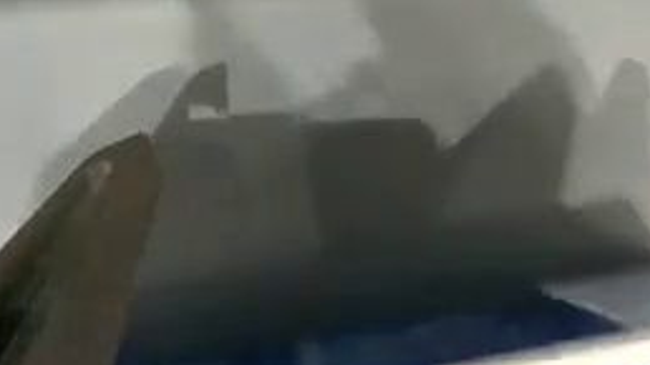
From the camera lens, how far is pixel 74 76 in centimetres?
17.5

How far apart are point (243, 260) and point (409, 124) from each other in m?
0.045

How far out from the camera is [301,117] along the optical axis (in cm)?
17.7

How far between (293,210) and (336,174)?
0.012 metres

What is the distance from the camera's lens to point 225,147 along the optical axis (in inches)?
6.93

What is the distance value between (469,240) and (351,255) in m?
0.026

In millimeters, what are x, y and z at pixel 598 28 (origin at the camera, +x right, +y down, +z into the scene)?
(62, -35, 183)

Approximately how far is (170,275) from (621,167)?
100 millimetres

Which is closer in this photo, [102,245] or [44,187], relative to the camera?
[102,245]

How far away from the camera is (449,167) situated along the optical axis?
0.586 ft

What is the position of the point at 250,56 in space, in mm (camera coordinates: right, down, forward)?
(-15, -26, 177)

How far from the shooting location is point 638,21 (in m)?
0.184

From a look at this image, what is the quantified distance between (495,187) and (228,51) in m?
0.064

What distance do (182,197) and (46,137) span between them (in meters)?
0.029

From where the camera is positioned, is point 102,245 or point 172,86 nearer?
point 102,245

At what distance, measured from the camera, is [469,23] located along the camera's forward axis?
0.181 meters

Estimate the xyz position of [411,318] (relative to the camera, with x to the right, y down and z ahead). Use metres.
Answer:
(0.019, 0.029, 0.175)

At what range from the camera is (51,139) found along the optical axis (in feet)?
0.569

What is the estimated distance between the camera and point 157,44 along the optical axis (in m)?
0.176

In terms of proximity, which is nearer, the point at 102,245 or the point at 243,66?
the point at 102,245

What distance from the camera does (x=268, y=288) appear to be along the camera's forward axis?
174 millimetres
